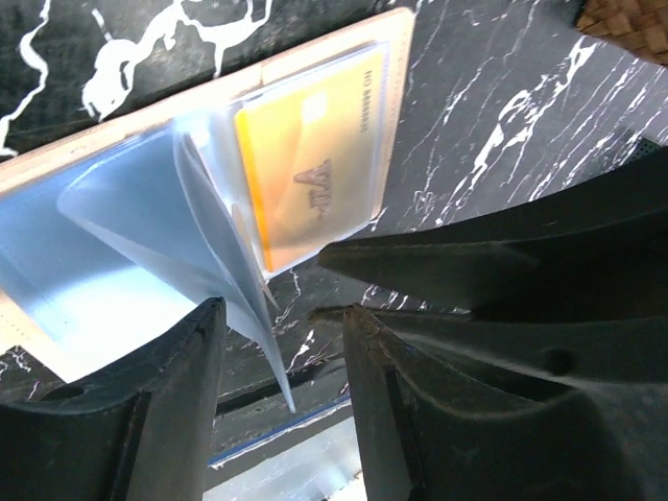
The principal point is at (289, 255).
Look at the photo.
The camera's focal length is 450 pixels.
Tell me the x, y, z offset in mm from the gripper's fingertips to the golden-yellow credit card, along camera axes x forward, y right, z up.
[11, 9, 62]
